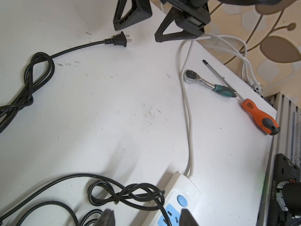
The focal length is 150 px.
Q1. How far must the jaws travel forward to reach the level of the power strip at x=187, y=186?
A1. 5.1 inches

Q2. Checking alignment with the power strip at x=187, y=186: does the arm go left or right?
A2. Right

